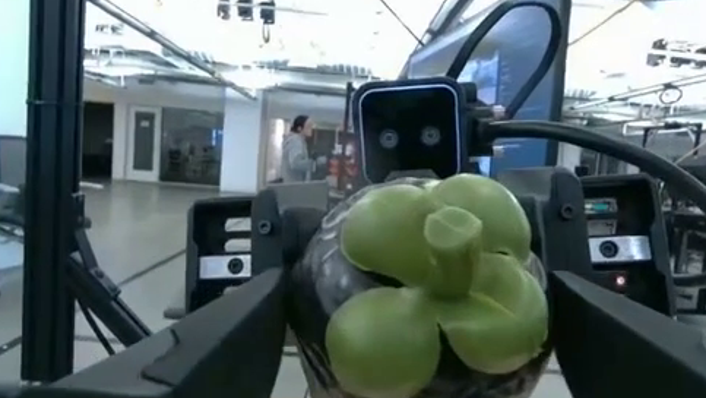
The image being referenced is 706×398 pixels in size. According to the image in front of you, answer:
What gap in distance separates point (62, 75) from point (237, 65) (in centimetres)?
512.6

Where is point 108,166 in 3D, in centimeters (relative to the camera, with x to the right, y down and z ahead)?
(-268.2, -36.0, 538.8)

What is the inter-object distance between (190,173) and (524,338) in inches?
227.64

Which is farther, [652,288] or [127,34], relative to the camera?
[127,34]

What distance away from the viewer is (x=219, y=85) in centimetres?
540.7

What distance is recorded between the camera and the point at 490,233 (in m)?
0.097

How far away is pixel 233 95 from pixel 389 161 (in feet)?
17.984

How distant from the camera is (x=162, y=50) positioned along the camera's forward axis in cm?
521.0

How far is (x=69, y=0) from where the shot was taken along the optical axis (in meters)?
0.416

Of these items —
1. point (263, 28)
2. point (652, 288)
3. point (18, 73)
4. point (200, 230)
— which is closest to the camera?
point (652, 288)

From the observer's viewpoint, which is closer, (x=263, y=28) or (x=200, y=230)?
(x=200, y=230)

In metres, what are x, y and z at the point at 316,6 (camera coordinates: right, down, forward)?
(-0.370, -1.993, 5.022)

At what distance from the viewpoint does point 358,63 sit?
17.240ft

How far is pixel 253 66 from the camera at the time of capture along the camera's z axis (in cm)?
527.6

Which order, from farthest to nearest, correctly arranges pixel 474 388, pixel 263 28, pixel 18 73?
pixel 263 28
pixel 18 73
pixel 474 388

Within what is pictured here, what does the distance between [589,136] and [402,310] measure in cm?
13.4

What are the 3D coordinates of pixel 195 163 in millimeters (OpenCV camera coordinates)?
(-1786, -404, 5537)

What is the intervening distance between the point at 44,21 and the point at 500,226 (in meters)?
0.454

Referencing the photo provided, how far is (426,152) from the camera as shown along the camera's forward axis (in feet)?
0.687

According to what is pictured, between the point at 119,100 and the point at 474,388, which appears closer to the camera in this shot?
the point at 474,388

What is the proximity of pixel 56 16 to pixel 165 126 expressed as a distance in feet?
17.833

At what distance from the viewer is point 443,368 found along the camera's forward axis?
92mm

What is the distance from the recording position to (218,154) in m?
5.528
